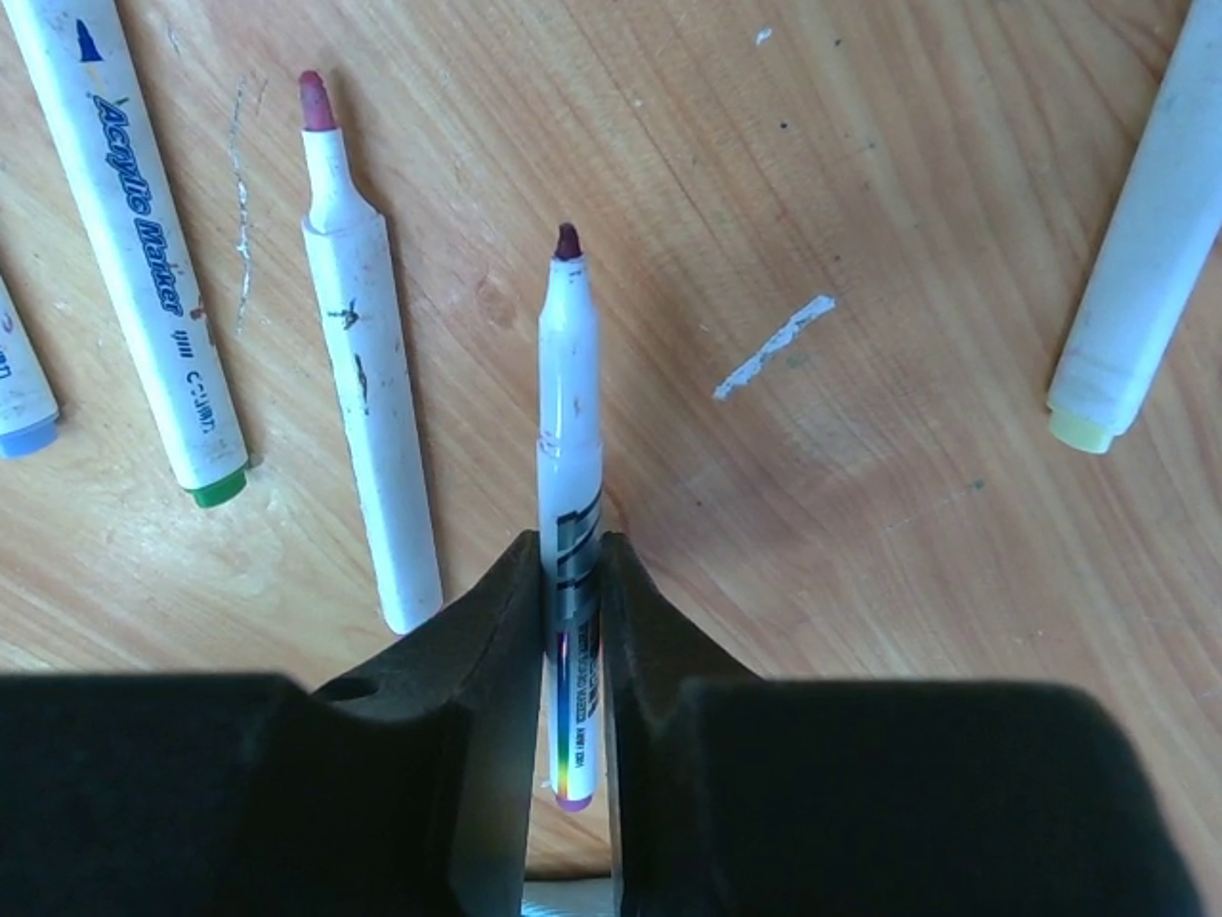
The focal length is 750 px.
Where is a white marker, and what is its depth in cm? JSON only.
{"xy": [346, 230], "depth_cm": 11.1}
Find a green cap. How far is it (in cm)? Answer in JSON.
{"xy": [1075, 430], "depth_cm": 12.3}
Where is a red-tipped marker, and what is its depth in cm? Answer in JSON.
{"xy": [316, 104], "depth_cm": 10.3}
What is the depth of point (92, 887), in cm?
2.9
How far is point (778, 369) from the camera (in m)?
0.130
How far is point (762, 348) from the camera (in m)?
0.128
